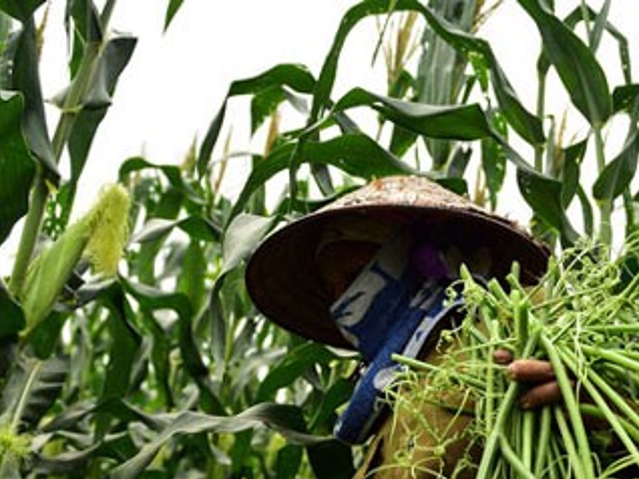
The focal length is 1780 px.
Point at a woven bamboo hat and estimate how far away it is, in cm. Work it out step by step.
Pixel: (374, 202)
Edges: (246, 278), (519, 226)
Size in pixels = √((519 - 246)² + (278 - 226)²) = 278 px
Physical size ≈ 40.0 cm
Distance = focal length · physical size / size in pixels = 1780 · 40.0 / 278 = 256.1 cm
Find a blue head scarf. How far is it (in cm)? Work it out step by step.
Pixel: (392, 318)
Edges: (342, 439), (424, 242)
Size in pixels = √((424 - 342)² + (439 - 242)²) = 213 px
Physical size ≈ 29.2 cm
Distance = focal length · physical size / size in pixels = 1780 · 29.2 / 213 = 244.0 cm
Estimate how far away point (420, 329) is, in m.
2.346
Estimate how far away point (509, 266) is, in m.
2.589
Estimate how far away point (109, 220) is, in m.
2.524
